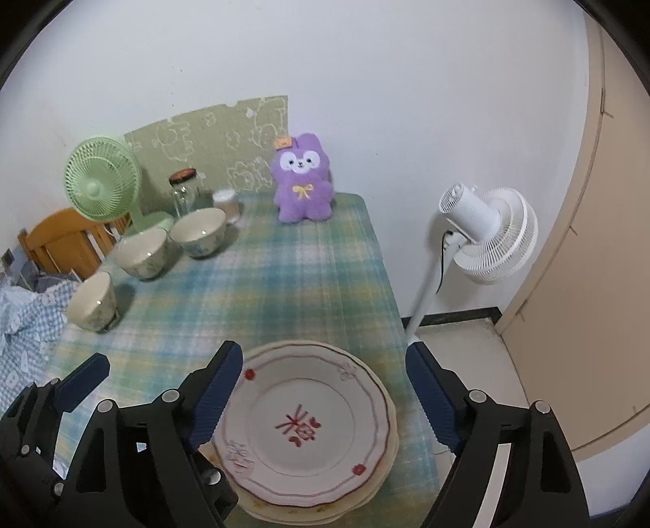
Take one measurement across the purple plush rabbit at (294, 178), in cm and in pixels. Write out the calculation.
Physical size ≈ 12.0 cm
Opposite edges: (275, 181), (328, 175)
Size in the image = √((328 - 275)² + (181 - 175)²) = 53 px
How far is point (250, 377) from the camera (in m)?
0.253
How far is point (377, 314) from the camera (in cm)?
36.8
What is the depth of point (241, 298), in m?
0.397
